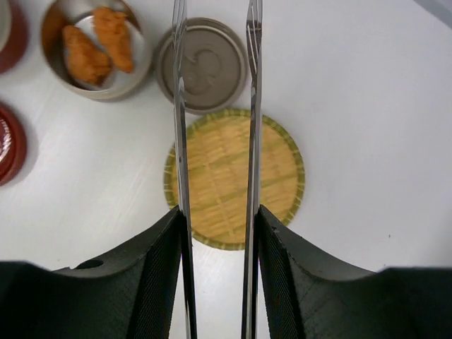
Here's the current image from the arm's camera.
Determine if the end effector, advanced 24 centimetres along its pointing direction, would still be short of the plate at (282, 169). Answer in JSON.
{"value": false}
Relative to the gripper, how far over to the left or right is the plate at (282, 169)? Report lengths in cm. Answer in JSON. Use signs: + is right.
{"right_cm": 7.8}
